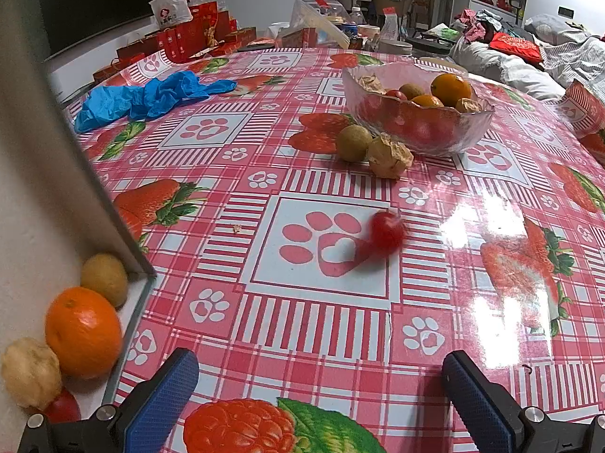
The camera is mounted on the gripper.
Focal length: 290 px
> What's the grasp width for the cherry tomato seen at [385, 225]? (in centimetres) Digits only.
1.9
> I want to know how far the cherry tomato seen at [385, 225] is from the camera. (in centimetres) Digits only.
13.9
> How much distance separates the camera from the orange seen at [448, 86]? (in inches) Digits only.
7.8
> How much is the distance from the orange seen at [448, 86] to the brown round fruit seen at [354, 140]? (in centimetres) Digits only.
11.7
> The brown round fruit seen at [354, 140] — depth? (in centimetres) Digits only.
17.7
